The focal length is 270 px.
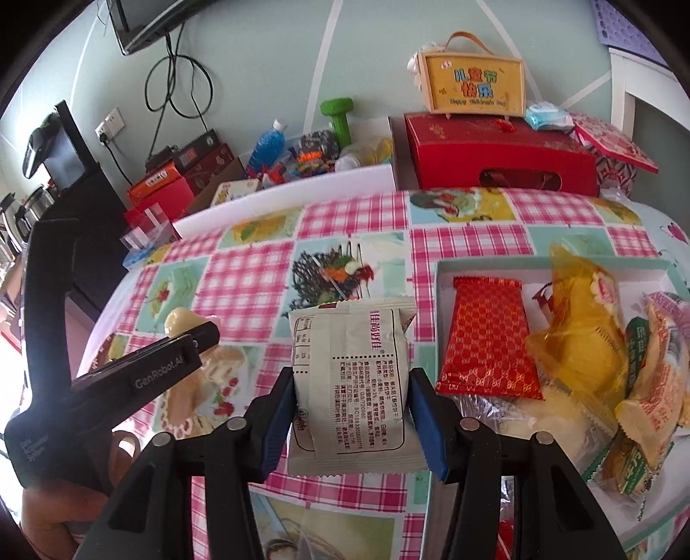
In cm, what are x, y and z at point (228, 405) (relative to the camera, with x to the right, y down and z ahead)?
(-10.1, 8.5, 19.5)

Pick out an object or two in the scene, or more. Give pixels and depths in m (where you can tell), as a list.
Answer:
- white snack packet (352, 379): 0.108 m
- red packet (487, 340): 0.143 m
- yellow bag (582, 332)
- snack box (440, 275): 0.202 m

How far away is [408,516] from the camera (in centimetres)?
11.9

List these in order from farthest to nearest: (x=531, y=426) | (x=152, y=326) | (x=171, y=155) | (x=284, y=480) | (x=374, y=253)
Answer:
(x=171, y=155) > (x=152, y=326) > (x=374, y=253) > (x=284, y=480) > (x=531, y=426)

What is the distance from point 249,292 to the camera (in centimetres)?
26.9

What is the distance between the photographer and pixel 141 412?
206 mm

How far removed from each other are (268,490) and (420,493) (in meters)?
0.10

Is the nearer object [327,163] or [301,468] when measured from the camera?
[301,468]

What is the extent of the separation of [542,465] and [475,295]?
0.15 metres

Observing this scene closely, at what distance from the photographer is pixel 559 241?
202 millimetres

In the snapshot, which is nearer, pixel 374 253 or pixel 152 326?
pixel 374 253

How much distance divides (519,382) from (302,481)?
0.15 metres

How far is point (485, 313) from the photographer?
164 mm

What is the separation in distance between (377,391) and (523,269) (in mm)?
167

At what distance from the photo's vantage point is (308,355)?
115 mm

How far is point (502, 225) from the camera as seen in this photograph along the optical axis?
230 millimetres

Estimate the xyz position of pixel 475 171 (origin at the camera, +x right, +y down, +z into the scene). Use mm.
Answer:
(184, -195, 323)

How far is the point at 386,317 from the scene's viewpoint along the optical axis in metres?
0.12
